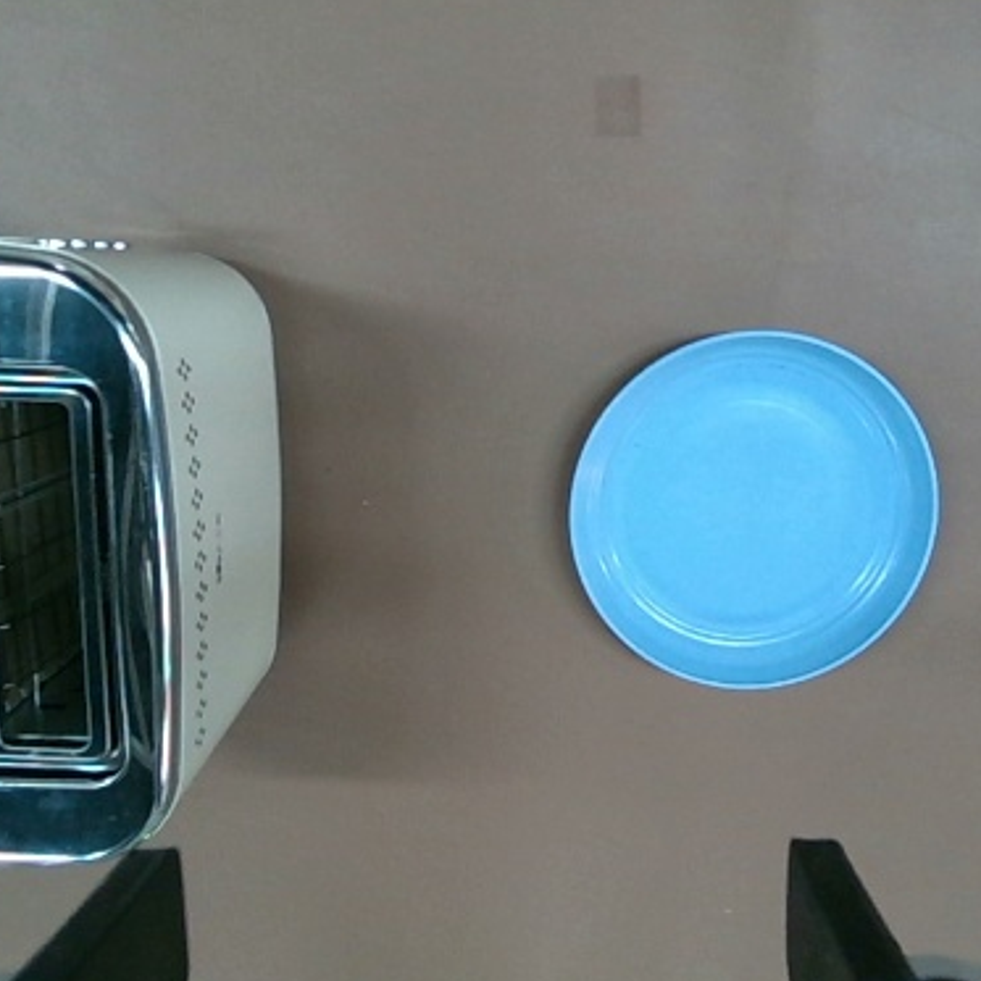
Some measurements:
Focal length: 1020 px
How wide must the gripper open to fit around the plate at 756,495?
19.8 centimeters
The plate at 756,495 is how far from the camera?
56.2 centimeters
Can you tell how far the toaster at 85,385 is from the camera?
36.8 centimeters
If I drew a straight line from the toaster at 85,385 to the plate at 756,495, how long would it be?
34.4 centimeters
